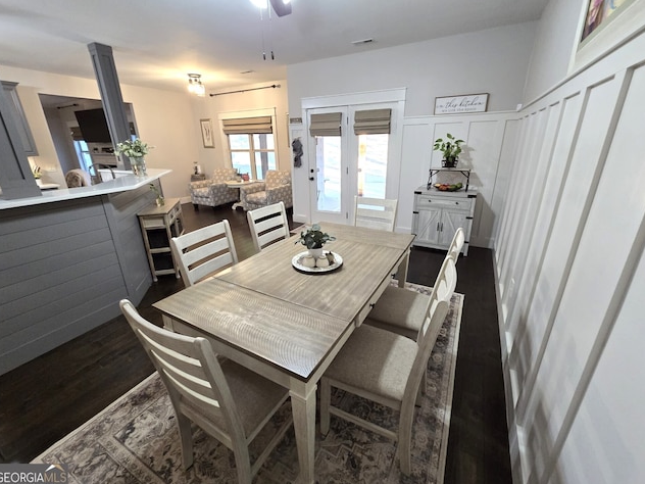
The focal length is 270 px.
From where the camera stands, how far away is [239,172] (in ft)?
22.3

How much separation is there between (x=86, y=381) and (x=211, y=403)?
1.49m

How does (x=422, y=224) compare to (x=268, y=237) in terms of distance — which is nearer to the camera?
(x=268, y=237)

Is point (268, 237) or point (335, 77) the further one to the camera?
point (335, 77)

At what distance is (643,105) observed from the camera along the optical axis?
77 centimetres

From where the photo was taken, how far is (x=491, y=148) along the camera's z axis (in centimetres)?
346

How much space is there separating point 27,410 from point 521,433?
106 inches

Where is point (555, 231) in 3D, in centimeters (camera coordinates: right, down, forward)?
(114, -5, 134)

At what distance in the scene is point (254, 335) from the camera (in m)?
1.09

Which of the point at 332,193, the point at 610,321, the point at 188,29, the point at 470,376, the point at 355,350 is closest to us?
the point at 610,321

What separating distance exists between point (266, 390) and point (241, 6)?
3010 mm

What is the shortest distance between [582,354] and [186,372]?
4.13ft

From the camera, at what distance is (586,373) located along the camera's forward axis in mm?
815

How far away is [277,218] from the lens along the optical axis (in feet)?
7.67

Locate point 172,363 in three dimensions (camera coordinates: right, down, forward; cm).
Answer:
(-49, 40, 90)

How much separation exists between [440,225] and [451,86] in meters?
1.75

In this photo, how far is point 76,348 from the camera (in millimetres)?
2073

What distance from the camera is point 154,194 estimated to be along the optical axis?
150 inches

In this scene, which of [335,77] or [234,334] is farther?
[335,77]

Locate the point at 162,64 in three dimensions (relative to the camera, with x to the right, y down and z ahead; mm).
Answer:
(-2426, -2688, 4164)

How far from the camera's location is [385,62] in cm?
373

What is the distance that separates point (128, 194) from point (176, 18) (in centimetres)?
176

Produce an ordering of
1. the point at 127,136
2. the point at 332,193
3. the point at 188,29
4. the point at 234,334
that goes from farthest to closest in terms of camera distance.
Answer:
the point at 332,193 → the point at 127,136 → the point at 188,29 → the point at 234,334
